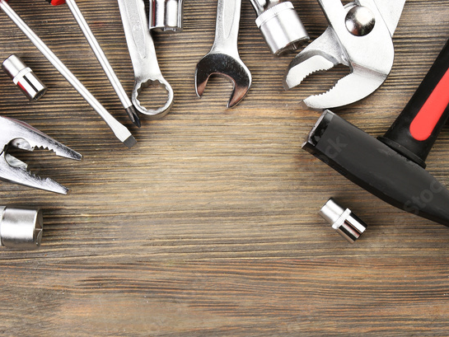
### Measure longest side of the screwdriver shaft seen at [69, 76].
[A] 15cm [B] 10cm
[B]

